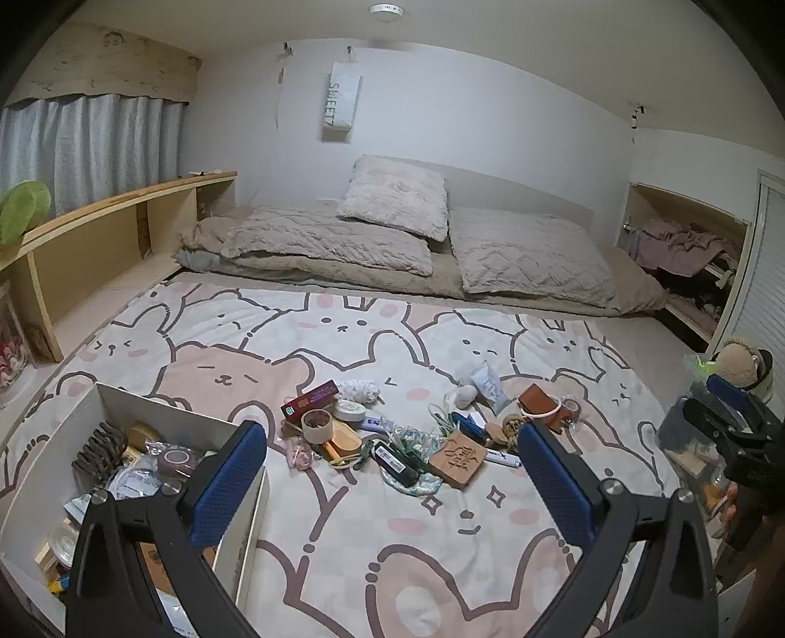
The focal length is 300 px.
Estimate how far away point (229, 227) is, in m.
0.848
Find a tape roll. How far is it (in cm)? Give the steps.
Pixel: (317, 421)
Opposite edges: (301, 428), (332, 425)
Size in the image = √((332 - 301)² + (428 - 425)²) = 31 px
Actual size ≈ 4.2 cm
Distance from the camera = focal length · actual size / size in the image = 300 · 4.2 / 31 = 40.6 cm
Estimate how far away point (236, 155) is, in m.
1.027
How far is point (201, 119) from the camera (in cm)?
89.9
